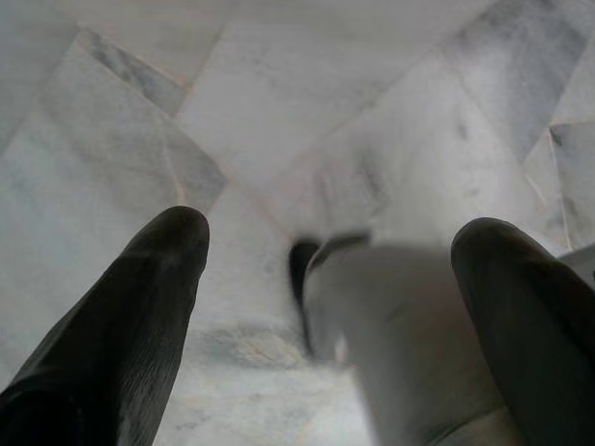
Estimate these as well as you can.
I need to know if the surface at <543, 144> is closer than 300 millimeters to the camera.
no
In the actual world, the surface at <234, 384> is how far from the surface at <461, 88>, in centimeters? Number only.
61.1
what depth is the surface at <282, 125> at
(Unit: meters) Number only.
0.628
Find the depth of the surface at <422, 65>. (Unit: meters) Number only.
0.634
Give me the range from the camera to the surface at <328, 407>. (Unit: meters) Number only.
0.647
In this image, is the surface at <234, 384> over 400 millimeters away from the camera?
yes
